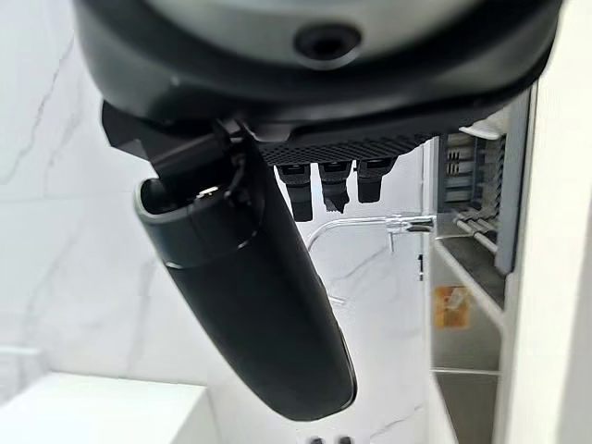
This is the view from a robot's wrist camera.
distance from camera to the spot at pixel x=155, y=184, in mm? 61 mm
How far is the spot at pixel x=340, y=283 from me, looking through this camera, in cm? 81.7 cm
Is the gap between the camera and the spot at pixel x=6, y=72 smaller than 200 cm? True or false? true
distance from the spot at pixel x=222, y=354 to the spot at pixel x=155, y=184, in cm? 4.4 cm
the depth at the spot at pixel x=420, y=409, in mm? 864 mm
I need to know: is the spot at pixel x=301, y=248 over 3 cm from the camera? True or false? true
